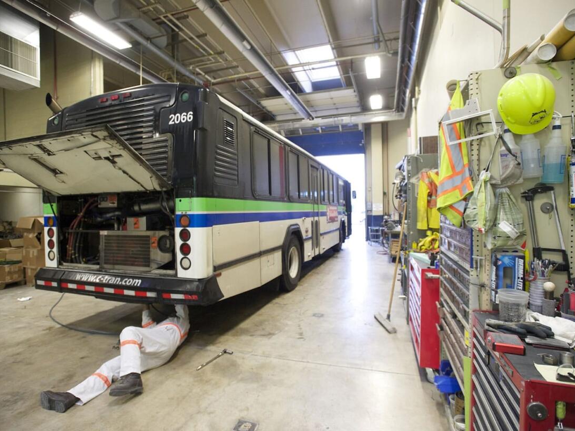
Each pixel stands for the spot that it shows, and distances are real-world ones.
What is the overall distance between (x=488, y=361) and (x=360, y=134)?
1345 cm

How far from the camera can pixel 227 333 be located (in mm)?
3549

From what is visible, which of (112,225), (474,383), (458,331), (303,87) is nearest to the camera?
(474,383)

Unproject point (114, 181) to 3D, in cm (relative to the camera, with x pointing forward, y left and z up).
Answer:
(300, 174, 34)

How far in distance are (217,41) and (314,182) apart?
4293mm

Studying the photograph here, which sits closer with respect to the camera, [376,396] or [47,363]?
[376,396]

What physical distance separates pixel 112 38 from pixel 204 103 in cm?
390

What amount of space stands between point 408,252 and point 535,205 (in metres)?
2.23

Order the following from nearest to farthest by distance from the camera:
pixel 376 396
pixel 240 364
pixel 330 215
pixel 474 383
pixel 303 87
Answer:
pixel 474 383
pixel 376 396
pixel 240 364
pixel 330 215
pixel 303 87

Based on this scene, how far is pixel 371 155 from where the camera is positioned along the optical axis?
12.9m

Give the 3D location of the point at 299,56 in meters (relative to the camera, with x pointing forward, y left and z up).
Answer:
(7.95, -0.33, 4.25)

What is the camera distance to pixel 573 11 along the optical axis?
148 centimetres

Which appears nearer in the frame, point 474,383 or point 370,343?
point 474,383

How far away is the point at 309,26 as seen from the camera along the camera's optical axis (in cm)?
663

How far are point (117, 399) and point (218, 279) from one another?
1.23 meters

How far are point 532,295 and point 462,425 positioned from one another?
0.88 metres

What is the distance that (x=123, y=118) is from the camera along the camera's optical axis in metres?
3.21

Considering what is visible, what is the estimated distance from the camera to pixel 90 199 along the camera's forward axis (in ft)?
12.0

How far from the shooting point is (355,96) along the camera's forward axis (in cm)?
992

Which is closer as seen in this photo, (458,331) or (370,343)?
(458,331)

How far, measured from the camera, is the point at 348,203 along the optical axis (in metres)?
11.0

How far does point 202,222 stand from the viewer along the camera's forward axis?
111 inches

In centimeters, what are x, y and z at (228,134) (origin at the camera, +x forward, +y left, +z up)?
(332, 66, 90)
